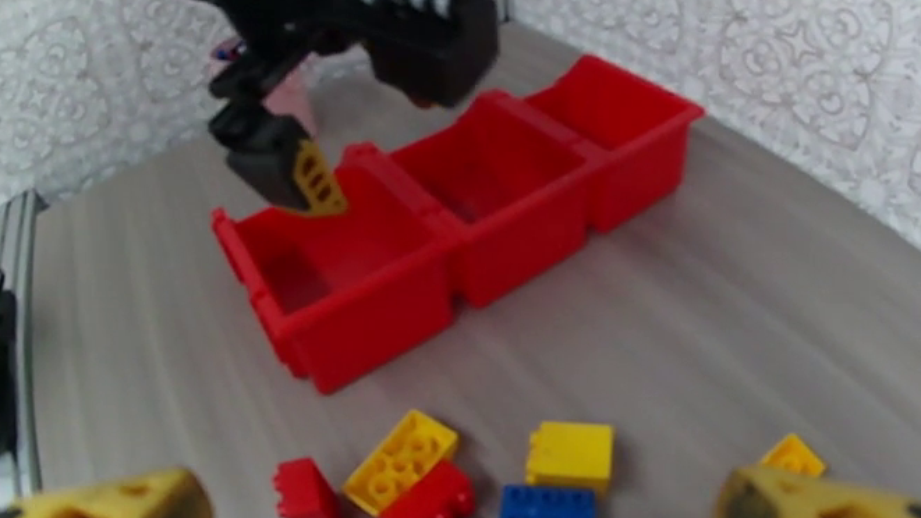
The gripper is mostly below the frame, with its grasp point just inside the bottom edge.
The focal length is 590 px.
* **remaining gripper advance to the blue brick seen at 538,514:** 0.112m
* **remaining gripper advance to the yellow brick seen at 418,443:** 0.162m
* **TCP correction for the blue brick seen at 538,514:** Right 0.033m and down 0.169m
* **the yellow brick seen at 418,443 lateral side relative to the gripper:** Left
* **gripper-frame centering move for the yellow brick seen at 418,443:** Left 0.031m and down 0.168m
